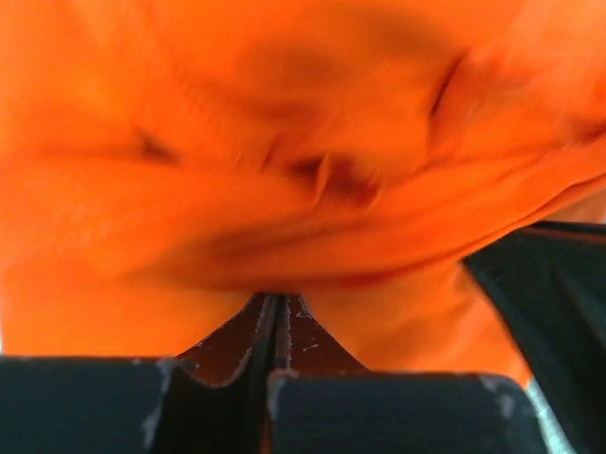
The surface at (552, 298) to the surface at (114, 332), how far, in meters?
About 0.138 m
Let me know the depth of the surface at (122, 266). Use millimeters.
About 129 mm
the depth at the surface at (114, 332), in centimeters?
About 14.1 cm
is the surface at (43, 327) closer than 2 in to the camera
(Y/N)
N
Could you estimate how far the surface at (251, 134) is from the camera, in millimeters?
About 130 mm
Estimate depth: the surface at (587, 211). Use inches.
About 6.8 in
